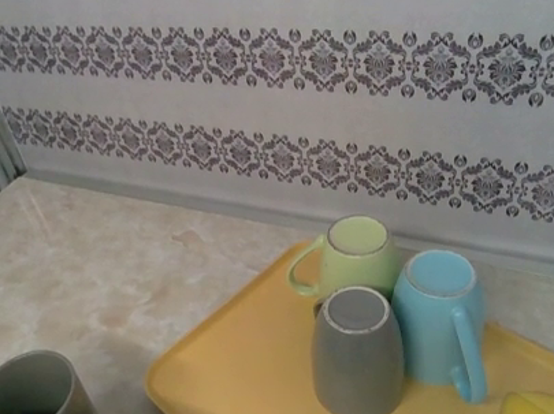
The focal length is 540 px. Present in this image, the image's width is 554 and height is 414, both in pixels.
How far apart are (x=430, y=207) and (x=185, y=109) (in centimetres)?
32.9

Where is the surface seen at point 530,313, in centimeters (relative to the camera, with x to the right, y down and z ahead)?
(24.8, 10.5, 54.8)

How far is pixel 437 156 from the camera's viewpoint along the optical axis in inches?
23.78

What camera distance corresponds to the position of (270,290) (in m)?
0.60

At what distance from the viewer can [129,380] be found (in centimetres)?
52.6

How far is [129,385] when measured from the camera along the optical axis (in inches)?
20.55

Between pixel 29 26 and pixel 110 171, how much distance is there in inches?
9.39

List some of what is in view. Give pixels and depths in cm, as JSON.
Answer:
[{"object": "green mug", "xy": [360, 256], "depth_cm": 48.5}, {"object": "yellow tray", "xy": [230, 390], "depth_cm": 50.5}, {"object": "dark grey mug", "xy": [32, 407], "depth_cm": 43.4}, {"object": "light blue mug", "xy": [435, 313], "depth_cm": 44.2}]

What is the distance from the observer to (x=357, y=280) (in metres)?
0.49

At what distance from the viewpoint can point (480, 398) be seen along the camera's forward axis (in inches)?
17.51

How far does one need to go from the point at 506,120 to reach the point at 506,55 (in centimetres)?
6.8

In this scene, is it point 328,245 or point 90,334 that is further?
point 90,334

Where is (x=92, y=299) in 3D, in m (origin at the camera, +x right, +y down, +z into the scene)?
(-0.219, 0.111, 0.621)

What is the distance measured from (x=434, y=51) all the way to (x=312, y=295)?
0.27 metres

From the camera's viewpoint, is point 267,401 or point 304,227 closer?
point 267,401

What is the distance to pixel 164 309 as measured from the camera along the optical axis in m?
0.60

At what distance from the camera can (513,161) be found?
574mm

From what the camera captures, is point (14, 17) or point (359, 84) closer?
point (359, 84)
